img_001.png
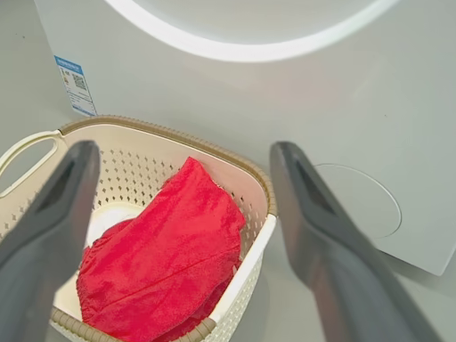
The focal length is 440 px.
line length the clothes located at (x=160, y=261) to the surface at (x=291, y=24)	0.256 m
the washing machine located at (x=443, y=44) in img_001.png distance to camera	0.345 m
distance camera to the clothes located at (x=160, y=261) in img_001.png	0.421 m
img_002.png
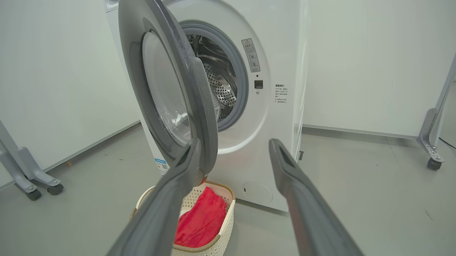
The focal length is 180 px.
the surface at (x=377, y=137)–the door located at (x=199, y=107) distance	1.171 m
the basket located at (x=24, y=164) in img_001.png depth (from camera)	0.480 m
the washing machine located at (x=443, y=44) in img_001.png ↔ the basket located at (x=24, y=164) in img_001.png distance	0.428 m
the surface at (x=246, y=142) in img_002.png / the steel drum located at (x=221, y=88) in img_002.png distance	0.184 m
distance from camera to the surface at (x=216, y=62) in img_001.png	0.461 m
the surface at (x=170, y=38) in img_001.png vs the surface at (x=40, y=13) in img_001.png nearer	The surface at (x=170, y=38) in img_001.png
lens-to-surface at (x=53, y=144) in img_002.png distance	0.930 m
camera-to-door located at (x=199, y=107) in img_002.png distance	0.270 m
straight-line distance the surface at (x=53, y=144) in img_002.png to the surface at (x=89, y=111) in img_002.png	0.256 m
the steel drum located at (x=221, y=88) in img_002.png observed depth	0.536 m
